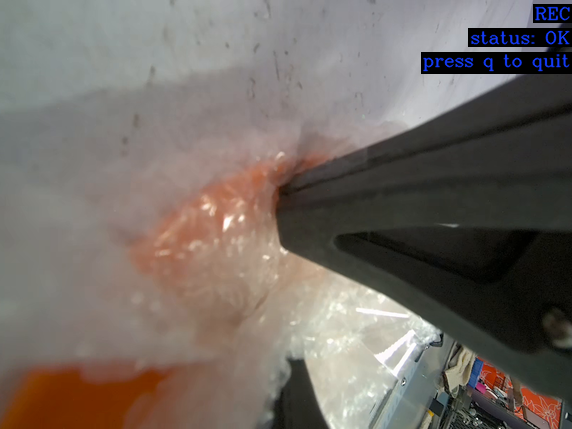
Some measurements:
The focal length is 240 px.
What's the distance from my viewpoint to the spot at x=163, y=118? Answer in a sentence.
The spot at x=163, y=118 sits 53 mm from the camera.
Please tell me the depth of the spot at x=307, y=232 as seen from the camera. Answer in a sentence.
Seen from the camera, the spot at x=307, y=232 lies at a depth of 73 mm.
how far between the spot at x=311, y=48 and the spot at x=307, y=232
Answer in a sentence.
The spot at x=307, y=232 lies at a distance from the spot at x=311, y=48 of about 54 mm.
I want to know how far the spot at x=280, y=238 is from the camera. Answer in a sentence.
The spot at x=280, y=238 is at a depth of 80 mm.
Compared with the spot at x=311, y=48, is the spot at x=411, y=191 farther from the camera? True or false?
false
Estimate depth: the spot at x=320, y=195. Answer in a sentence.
The camera sees the spot at x=320, y=195 at a depth of 67 mm.
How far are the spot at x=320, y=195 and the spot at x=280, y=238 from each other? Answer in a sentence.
The Euclidean distance from the spot at x=320, y=195 to the spot at x=280, y=238 measures 22 mm.
